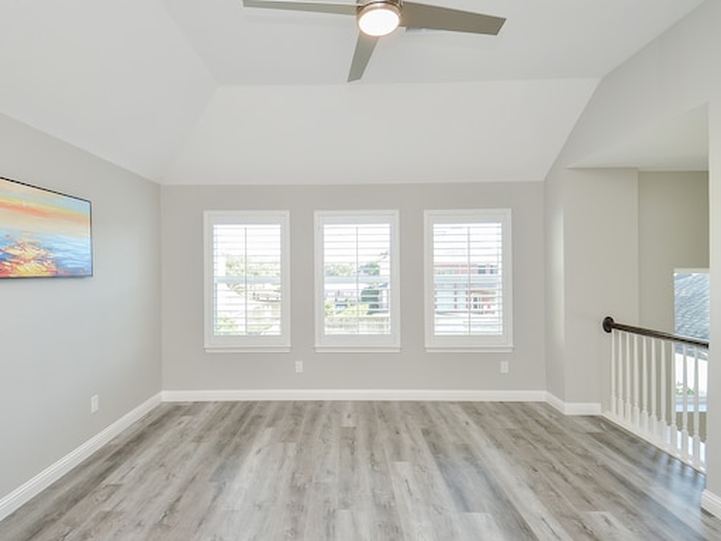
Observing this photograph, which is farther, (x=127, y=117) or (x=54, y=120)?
(x=127, y=117)

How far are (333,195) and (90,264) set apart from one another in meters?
2.49

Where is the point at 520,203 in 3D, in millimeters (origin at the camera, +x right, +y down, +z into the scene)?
(1808, -753, 4560)

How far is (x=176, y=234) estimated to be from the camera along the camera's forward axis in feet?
14.8

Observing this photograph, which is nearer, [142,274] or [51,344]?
[51,344]

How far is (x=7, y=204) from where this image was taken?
2341mm

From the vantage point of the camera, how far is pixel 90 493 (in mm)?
2544

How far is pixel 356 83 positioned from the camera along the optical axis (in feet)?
11.7

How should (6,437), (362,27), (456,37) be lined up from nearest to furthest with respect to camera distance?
(362,27)
(6,437)
(456,37)

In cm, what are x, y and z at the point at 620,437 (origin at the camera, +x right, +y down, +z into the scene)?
(227, 147, 350)

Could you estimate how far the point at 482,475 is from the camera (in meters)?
2.83

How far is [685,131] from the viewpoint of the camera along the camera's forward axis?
2978 millimetres

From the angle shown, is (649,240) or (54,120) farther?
(649,240)

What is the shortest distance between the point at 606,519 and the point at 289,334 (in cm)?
323

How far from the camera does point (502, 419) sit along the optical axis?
394 centimetres

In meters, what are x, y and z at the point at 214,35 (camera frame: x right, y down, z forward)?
(-1.04, -1.66, 2.82)

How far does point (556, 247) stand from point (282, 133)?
10.1 ft

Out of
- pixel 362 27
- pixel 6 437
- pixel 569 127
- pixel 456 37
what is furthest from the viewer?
pixel 569 127

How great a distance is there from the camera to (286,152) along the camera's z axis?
4.20 metres

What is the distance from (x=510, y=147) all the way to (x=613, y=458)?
9.76 feet

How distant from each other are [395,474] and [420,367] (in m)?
1.79

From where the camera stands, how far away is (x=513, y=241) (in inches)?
179

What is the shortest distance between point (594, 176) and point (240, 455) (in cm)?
420
